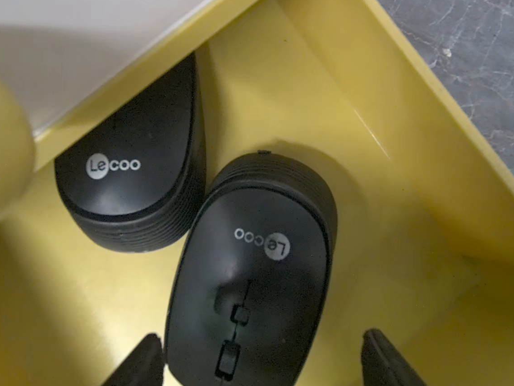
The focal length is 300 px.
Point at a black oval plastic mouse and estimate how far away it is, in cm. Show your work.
Position in the image: (254, 270)
Endpoints: (180, 262), (323, 302)
Size in pixels = sqrt((323 - 180)**2 + (302 - 262)**2) = 148 px
True size ~ 5.0 cm
Depth = focal length * true size / size in pixels = 300 * 5.0 / 148 = 10.1 cm
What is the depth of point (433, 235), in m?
0.136
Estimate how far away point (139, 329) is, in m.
0.138
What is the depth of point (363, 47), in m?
0.104
